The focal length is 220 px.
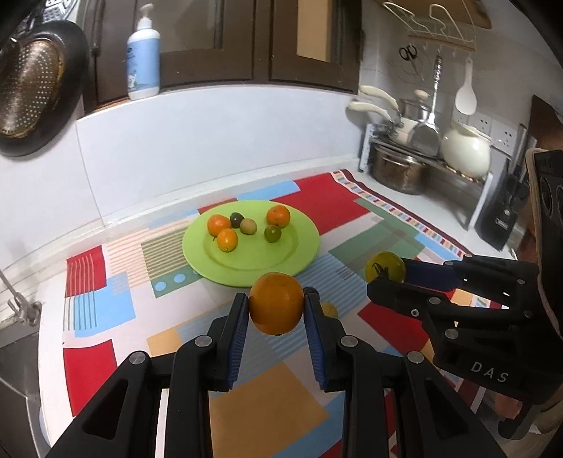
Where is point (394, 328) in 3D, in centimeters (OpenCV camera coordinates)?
(14.6, 12.4, 23.9)

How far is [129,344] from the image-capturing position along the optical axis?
197 mm

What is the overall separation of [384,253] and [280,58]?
521mm

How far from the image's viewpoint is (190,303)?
0.854 feet

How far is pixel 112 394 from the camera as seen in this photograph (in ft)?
0.132

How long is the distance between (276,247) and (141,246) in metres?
0.238

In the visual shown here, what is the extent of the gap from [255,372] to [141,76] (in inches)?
17.77

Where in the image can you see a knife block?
(502, 214)

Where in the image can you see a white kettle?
[465, 151]

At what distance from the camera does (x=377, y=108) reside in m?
0.516

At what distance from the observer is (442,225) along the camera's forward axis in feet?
1.494

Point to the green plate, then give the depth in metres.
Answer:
(300, 256), 0.325 metres

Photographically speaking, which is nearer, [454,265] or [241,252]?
[454,265]

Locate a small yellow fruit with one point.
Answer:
(330, 309)

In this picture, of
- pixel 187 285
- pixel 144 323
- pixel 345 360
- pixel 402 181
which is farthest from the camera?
pixel 402 181

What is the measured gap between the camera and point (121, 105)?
0.250 meters

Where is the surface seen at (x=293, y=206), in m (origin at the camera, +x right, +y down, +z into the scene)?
(0.025, -0.048, 0.471)

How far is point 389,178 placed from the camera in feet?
1.948

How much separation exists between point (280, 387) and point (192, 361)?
6.53 inches

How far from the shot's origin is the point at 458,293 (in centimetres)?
28.0

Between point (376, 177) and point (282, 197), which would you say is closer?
point (282, 197)
